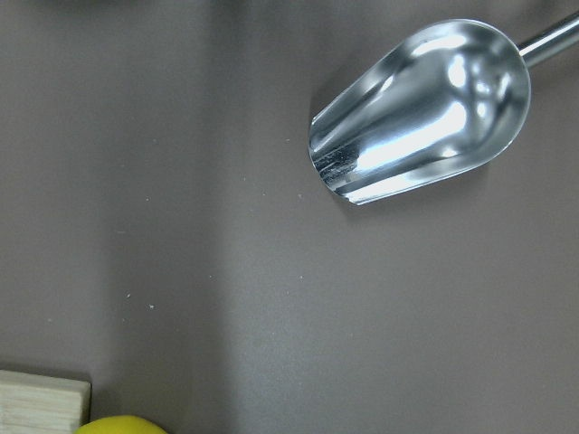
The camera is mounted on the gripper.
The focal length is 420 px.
1. distance point (214, 378) and point (522, 280)
In centimetres, please.
25
2. From the camera, how far is point (522, 280)? In centimetres, please.
33
3. how far point (284, 19) from point (330, 378)
In centimetres, please.
28
4. Find the depth of point (5, 129). In centimetres, please.
31
5. Check: point (187, 22) nearer than 70 cm to camera?
yes
6. From the camera, how far is point (284, 19)? In centimetres, please.
30
7. In this picture, how far from the camera is point (330, 378)? In centimetres, please.
33
8. point (214, 378) further than 20 cm from cam
yes
